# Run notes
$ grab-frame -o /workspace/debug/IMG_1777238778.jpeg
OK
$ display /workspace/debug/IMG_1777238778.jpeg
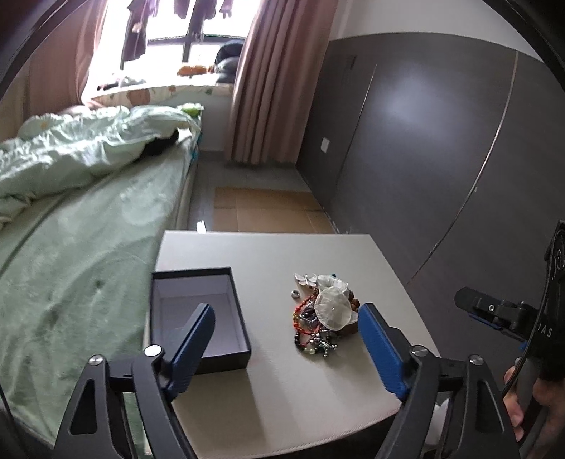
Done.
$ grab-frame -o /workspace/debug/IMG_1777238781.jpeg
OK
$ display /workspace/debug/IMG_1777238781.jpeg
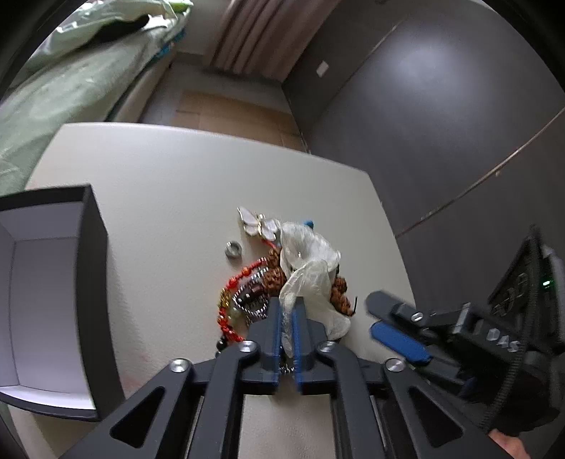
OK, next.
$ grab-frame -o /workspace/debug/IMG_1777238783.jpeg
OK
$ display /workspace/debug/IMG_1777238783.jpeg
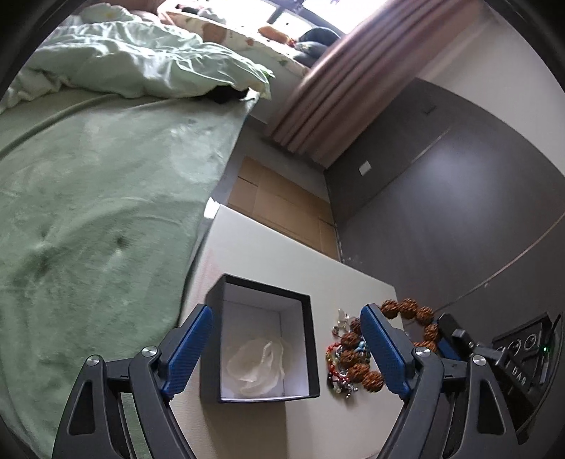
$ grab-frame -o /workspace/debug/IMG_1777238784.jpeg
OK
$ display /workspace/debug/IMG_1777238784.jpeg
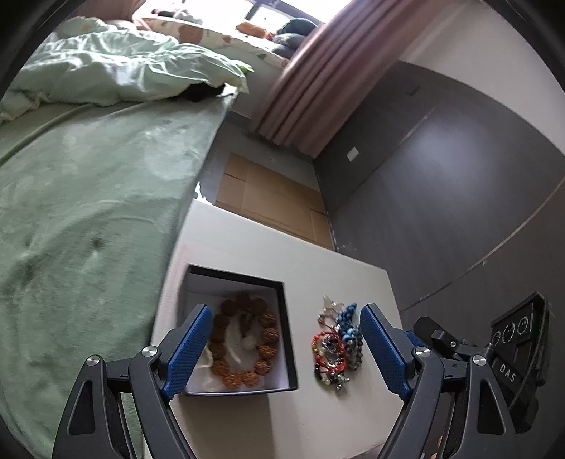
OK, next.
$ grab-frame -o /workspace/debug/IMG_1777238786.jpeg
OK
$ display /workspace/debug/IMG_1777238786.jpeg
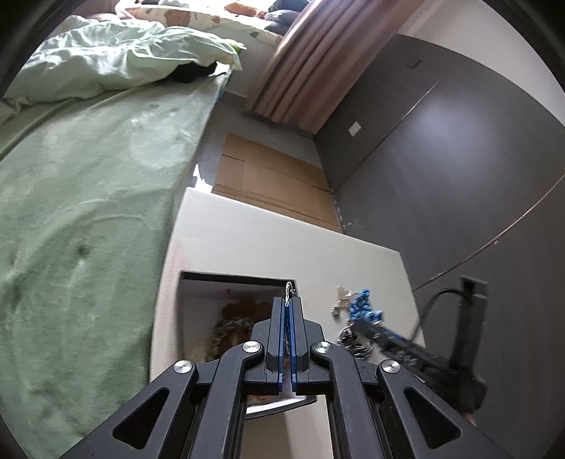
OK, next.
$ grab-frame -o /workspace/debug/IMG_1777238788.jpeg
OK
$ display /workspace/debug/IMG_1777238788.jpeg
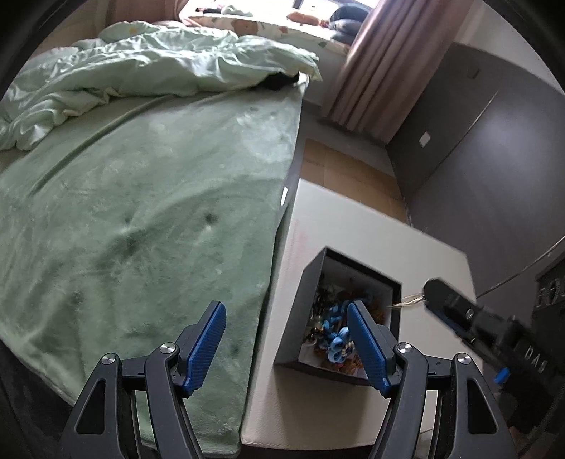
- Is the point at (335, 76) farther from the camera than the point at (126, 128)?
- yes
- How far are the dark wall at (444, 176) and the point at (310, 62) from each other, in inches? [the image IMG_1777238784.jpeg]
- approx 41.6 inches
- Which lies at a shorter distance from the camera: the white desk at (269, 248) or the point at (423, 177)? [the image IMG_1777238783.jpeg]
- It looks like the white desk at (269, 248) is nearer.
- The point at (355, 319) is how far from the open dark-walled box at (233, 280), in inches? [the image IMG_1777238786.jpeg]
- Just about 7.3 inches.
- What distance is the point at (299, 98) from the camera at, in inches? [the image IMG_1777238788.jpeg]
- 24.5 inches from the camera.
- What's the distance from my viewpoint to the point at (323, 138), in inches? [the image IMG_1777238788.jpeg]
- Looks like 53.5 inches.
